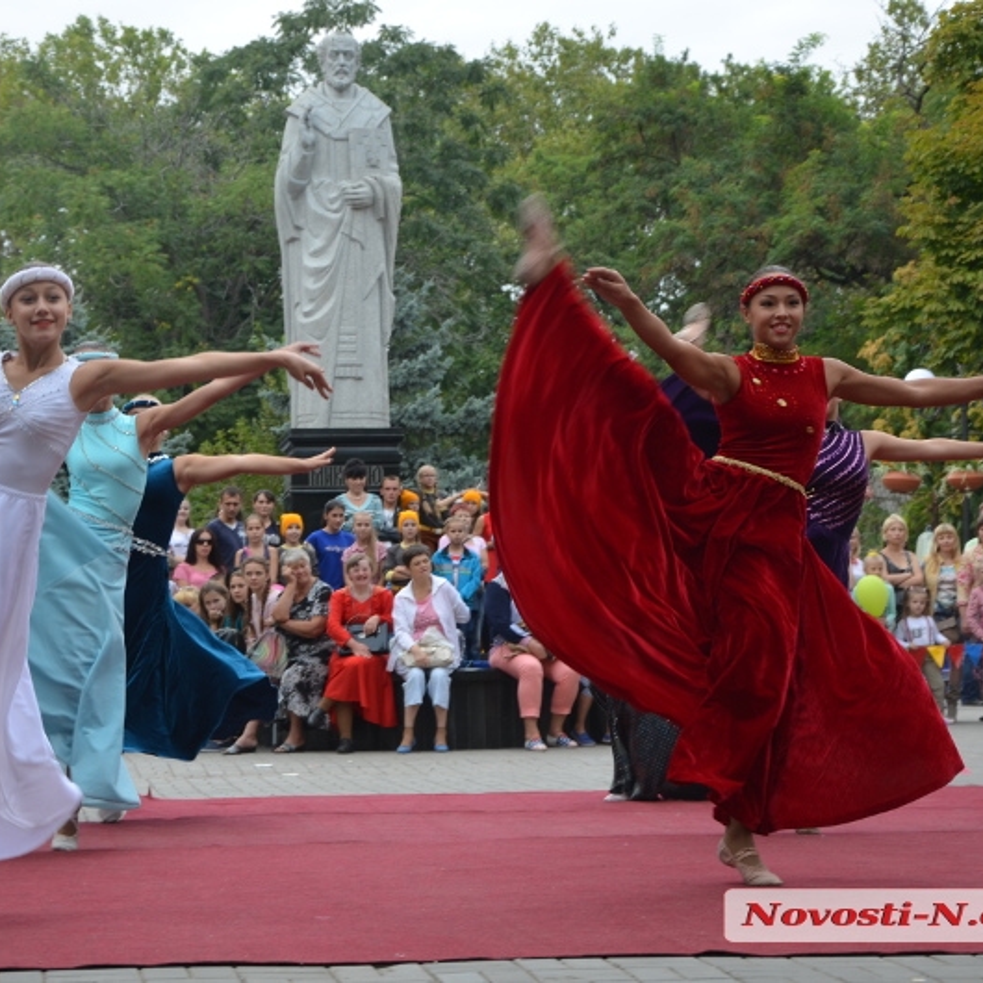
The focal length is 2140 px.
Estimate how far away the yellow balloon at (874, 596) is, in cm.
1706.2
